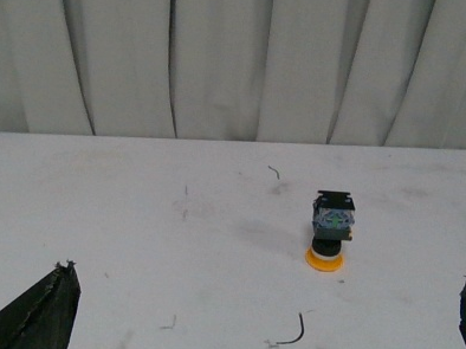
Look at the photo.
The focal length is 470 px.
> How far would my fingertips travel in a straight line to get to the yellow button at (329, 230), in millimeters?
366 mm
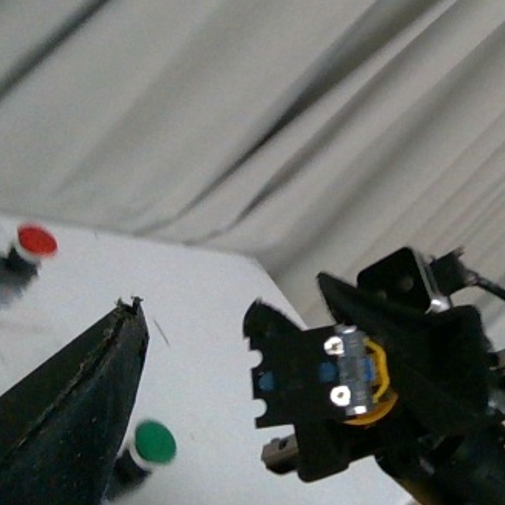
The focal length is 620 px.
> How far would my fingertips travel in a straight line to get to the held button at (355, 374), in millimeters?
131 mm
